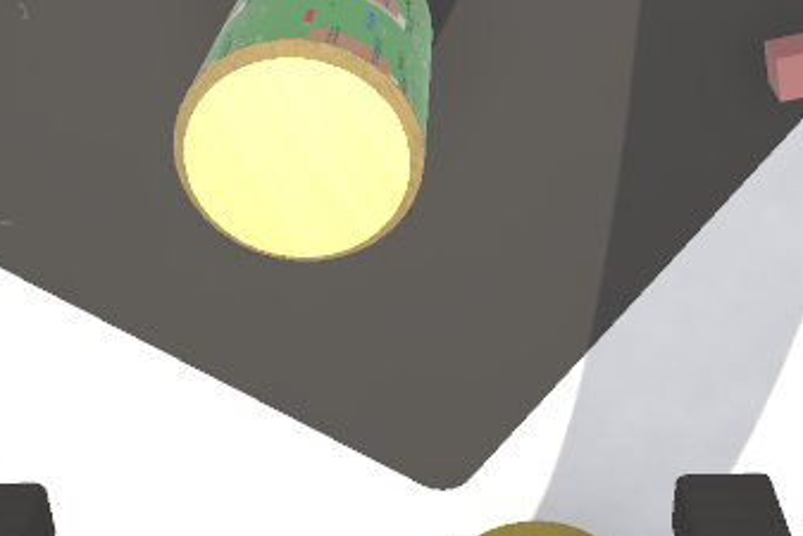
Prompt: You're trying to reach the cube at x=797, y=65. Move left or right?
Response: Right.

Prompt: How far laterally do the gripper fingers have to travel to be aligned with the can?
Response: Left: 3.0 cm.

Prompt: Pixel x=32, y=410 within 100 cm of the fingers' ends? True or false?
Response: True.

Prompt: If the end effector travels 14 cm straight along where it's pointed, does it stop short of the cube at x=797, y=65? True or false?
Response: True.

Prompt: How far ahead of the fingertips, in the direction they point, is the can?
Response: 19.1 cm.

